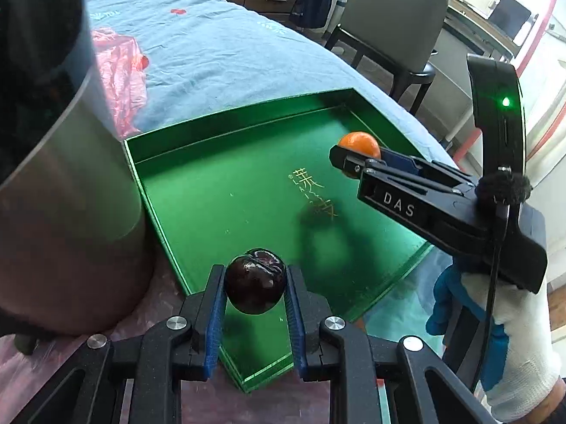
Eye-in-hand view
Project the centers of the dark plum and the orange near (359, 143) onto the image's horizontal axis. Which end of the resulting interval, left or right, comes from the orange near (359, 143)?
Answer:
Right
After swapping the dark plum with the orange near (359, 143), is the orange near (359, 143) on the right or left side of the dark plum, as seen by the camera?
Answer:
Left
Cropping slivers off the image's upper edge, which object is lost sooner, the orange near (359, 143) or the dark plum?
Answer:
The orange
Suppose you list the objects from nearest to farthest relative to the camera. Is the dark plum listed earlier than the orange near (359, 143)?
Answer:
Yes
